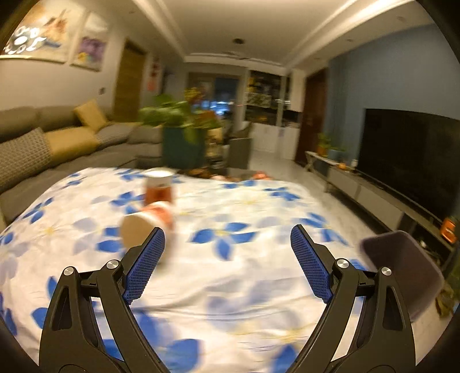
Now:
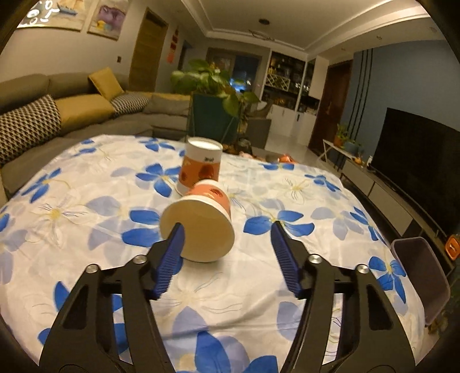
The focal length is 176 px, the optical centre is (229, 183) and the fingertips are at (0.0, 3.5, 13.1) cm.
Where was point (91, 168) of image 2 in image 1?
[77, 197]
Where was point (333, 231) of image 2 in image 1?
[274, 237]
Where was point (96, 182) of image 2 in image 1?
[80, 208]
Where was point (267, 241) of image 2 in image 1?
[208, 248]
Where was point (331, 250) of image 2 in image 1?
[267, 254]
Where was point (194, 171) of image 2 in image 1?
[151, 196]
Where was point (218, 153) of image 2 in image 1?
[168, 179]
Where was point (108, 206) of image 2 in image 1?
[89, 225]
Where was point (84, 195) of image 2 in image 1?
[71, 217]
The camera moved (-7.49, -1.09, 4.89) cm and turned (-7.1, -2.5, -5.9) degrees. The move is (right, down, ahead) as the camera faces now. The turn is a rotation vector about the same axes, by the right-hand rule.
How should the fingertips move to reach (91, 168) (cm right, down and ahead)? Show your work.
Same point in image 1: (77, 197)
Lens distortion: too large to triangulate
Depth: about 23.5 cm
Right of the camera: about -23.9 cm
Down from the camera: about -2.5 cm
Offset = (right, down, depth) - fingertips = (-23.9, -2.5, 23.5) - (0.0, 3.5, 13.1) = (-23.9, -6.0, 10.4) cm
Would the fingertips close on that exact spot? no
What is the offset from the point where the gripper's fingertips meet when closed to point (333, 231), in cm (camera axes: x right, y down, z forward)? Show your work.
Same point in image 1: (274, 237)
Lens distortion: too large to triangulate
Depth: about 21.7 cm
Right of the camera: about 15.1 cm
Down from the camera: about 7.0 cm
Offset = (right, down, depth) - fingertips = (15.1, 7.0, 21.7) - (0.0, 3.5, 13.1) = (15.1, 3.5, 8.6) cm
Would the fingertips close on that exact spot? no
